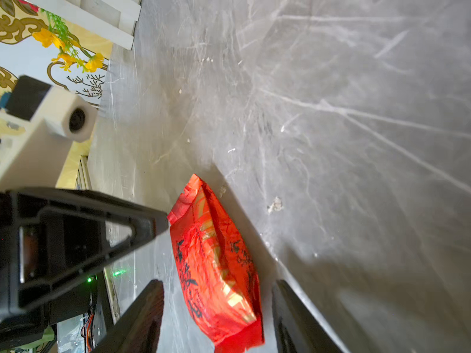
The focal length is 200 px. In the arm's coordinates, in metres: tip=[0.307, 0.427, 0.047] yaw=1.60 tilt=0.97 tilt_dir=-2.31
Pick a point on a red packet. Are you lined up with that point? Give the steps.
Red packet: at (218, 277)
Where the gripper would land, going straight down: (243, 279)
Error right in the picture ≈ -0.012 m
Error up in the picture ≈ 0.000 m
Picture right, in the arm's axes = (cos(yaw), sin(yaw)) = (cos(1.60), sin(1.60)) = (-0.029, 1.000)
Picture up, in the arm's axes = (-sin(yaw), cos(yaw)) = (-1.000, -0.029)
Move = error right × picture right + error up × picture up = -0.012 × (-0.029, 1.000) + 0.000 × (-1.000, -0.029) = (0.000, -0.012) m
New position = tip + move = (0.307, 0.427) + (0.000, -0.012) = (0.307, 0.415) m
Distance to move = √(0.000² + (-0.012)²) = 0.012 m
Lined up (within 0.02 m)? 0.012 < 0.02, so yes
